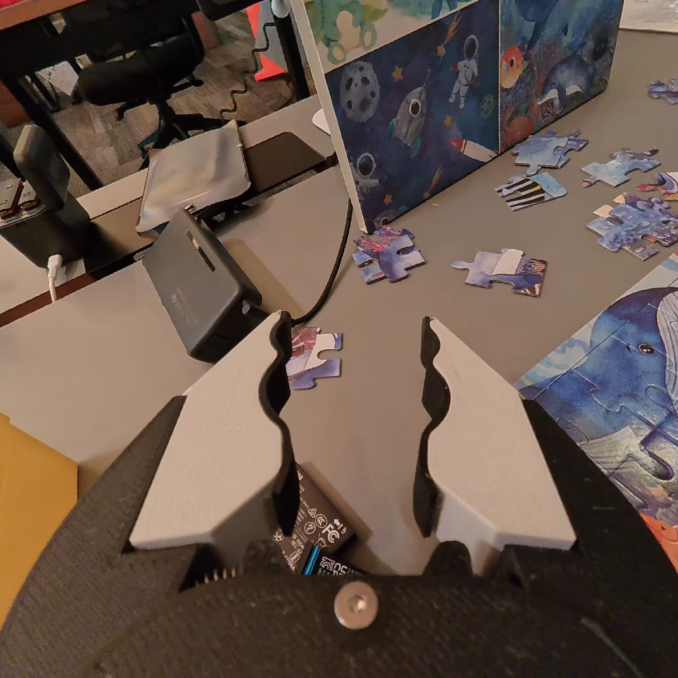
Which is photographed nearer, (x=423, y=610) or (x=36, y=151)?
(x=423, y=610)

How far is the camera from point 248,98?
8.322 ft

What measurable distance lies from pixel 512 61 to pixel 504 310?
21.3cm

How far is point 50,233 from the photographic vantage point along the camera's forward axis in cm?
34.7

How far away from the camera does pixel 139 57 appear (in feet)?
5.438

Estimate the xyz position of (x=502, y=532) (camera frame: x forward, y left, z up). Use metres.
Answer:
(0.059, -0.029, -0.034)

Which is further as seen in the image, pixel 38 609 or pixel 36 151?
pixel 36 151

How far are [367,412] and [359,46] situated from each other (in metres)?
0.222

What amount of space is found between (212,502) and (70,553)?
0.022 metres

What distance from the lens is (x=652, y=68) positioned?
36.6cm

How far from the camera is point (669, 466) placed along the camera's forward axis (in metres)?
0.155

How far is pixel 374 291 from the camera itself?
26.3 cm

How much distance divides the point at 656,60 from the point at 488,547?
547 mm

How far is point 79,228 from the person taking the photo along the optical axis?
371 mm

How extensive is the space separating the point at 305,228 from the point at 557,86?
0.260 metres

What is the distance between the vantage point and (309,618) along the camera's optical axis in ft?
0.155

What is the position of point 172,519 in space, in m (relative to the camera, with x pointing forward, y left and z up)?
(0.065, 0.029, -0.032)

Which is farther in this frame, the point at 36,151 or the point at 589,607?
the point at 36,151

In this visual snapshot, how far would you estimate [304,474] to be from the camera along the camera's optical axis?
183 mm

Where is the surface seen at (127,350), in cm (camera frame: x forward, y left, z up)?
(28.1, 15.4, -1.0)

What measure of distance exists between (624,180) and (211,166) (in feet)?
1.226
